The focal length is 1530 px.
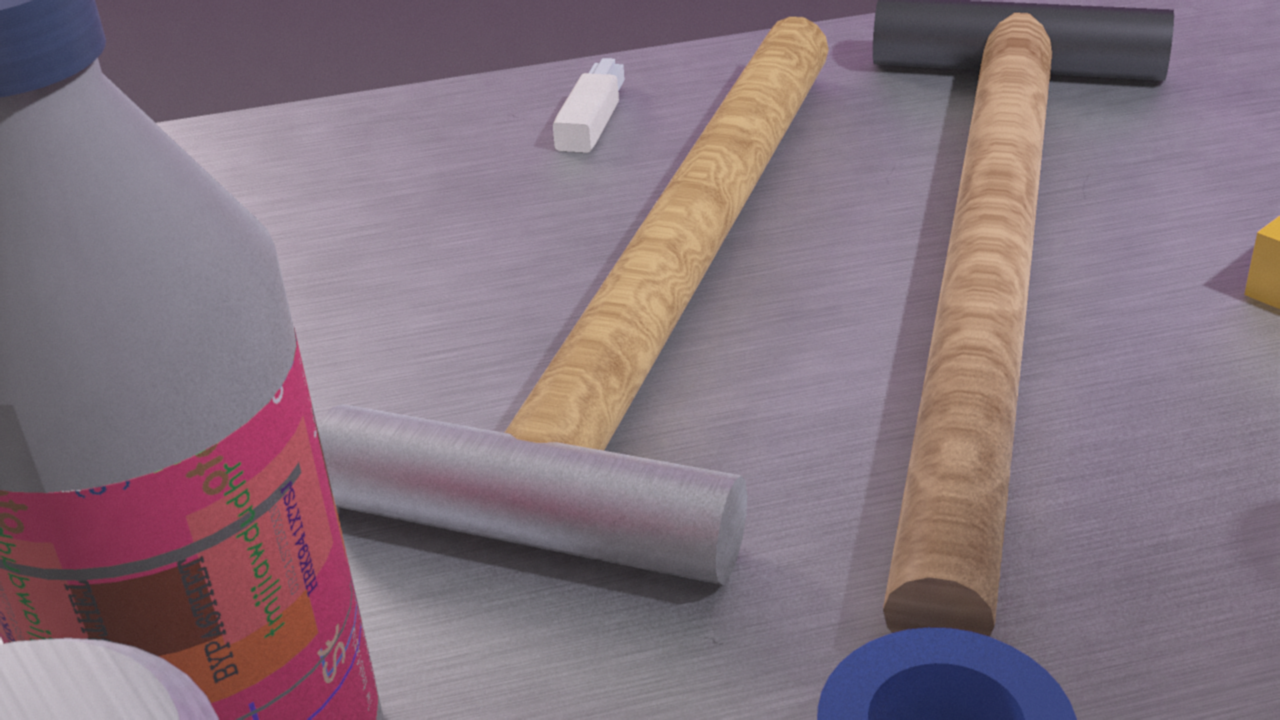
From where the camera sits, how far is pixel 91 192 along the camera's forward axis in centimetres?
23.7

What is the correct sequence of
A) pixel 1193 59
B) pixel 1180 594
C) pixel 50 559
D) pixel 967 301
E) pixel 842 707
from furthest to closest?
1. pixel 1193 59
2. pixel 967 301
3. pixel 1180 594
4. pixel 842 707
5. pixel 50 559

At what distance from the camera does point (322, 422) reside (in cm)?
39.6

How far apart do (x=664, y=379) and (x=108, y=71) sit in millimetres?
2549

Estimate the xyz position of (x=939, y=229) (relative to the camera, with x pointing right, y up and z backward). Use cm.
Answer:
(9.9, 4.3, -50.6)

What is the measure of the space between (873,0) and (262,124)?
235.4cm

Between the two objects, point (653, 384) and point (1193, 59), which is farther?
point (1193, 59)

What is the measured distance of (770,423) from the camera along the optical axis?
16.82 inches

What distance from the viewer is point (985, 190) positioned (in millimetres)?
475

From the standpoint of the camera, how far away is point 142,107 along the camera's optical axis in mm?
2619

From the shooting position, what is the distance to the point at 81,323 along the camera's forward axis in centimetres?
23.7

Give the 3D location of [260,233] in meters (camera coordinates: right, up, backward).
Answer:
(-0.067, 0.022, -0.269)

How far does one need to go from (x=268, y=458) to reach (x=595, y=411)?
145 millimetres

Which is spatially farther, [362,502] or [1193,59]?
[1193,59]

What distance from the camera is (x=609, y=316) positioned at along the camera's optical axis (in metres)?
0.430

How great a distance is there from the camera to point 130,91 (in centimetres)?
267.4
